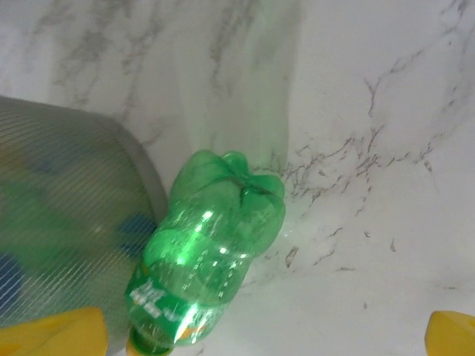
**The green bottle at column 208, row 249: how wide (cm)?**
about 5.4 cm

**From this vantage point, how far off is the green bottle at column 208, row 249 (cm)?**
about 16.1 cm

